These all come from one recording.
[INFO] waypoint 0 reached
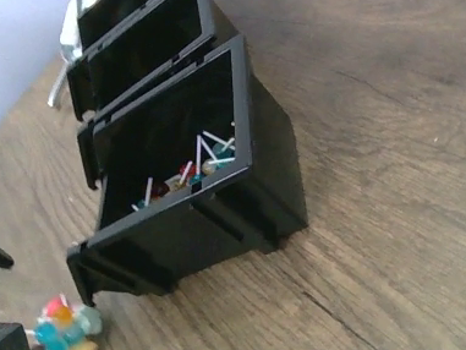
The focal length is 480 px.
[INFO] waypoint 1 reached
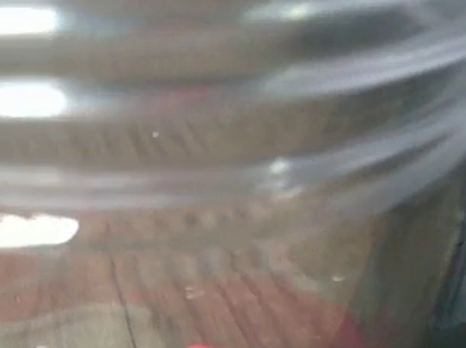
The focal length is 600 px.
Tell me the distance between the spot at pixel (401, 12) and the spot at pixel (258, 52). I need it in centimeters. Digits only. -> 6.0
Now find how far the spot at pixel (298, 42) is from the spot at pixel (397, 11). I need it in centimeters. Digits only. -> 4.3
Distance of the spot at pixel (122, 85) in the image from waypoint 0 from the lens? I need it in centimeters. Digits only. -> 48.6
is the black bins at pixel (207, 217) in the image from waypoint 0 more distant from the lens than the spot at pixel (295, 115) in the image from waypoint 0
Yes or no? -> No.
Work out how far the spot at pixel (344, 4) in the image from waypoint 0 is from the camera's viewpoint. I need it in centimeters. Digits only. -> 40.2
